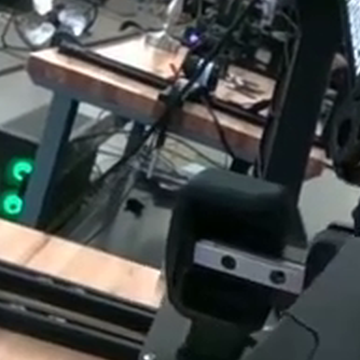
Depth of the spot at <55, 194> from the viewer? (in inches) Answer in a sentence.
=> Seen from the camera, the spot at <55, 194> lies at a depth of 74.7 inches.
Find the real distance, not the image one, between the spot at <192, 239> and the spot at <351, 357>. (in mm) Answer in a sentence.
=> Between the spot at <192, 239> and the spot at <351, 357>, the distance is 173 millimetres.
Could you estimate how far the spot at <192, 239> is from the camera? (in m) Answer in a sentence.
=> In this image, the depth of the spot at <192, 239> is roughly 0.235 metres.
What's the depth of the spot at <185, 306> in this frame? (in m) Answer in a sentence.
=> The spot at <185, 306> is at a depth of 0.248 metres.
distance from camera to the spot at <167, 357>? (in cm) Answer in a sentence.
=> The spot at <167, 357> lies at roughly 56.4 centimetres from the camera.
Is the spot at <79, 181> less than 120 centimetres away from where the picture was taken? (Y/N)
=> N
